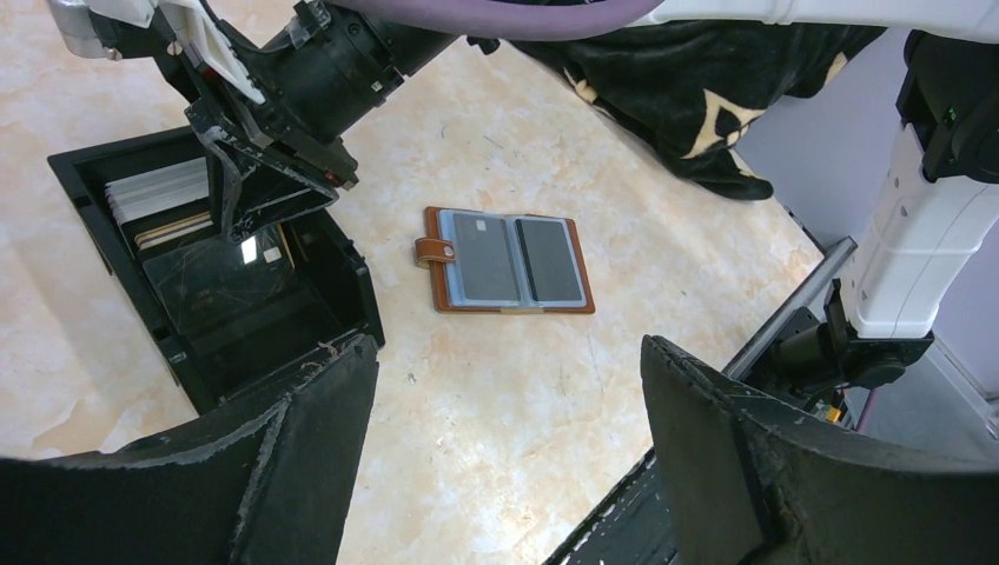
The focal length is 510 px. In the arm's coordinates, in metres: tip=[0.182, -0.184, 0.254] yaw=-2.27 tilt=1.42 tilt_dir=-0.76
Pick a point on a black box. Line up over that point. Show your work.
Black box: at (269, 344)
Going straight down, the gripper lands at: (376, 484)
Gap right in the image ≈ -0.086 m
Gap up in the image ≈ 0.086 m
Image right, in the arm's axes = (cos(yaw), sin(yaw)) = (cos(-2.27), sin(-2.27)) = (-0.644, -0.765)
Image up, in the arm's axes = (-sin(yaw), cos(yaw)) = (0.765, -0.644)
Move = gap right × image right + gap up × image up = -0.086 × (-0.644, -0.765) + 0.086 × (0.765, -0.644) = (0.121, 0.010) m
Goal = tip + move = (0.182, -0.184) + (0.121, 0.010) = (0.303, -0.174) m
Length of the move = √(0.121² + 0.010²) = 0.121 m
Already lined up (within 0.02 m)? 0.121 ≥ 0.02, so no
